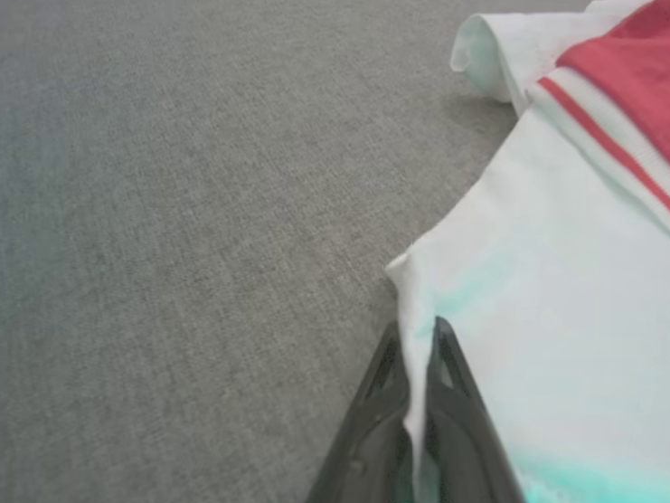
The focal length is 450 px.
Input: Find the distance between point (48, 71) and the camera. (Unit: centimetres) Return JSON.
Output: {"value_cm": 22.9}
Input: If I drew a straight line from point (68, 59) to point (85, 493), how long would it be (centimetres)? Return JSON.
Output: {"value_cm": 20.2}
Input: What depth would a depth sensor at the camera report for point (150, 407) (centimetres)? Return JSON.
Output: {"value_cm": 10.0}
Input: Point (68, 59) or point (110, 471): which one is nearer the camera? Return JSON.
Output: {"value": "point (110, 471)"}
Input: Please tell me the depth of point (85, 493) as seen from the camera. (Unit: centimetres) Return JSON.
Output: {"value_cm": 9.3}
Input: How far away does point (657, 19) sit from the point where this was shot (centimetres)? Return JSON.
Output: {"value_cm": 14.5}
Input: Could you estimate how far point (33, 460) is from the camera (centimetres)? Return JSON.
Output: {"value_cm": 9.7}
